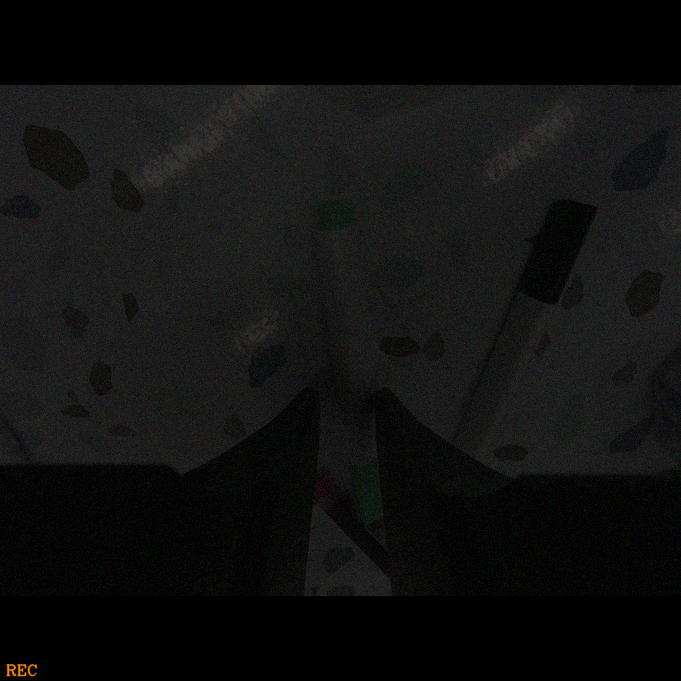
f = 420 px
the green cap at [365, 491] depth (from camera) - 16 cm
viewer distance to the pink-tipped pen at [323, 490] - 17 cm
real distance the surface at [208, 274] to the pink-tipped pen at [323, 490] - 9 cm
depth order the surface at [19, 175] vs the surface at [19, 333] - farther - The surface at [19, 333]
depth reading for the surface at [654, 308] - 14 cm
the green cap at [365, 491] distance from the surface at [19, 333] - 14 cm
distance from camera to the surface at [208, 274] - 14 cm
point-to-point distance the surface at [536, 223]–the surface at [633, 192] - 3 cm
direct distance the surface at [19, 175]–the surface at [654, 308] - 21 cm
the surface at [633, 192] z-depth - 13 cm
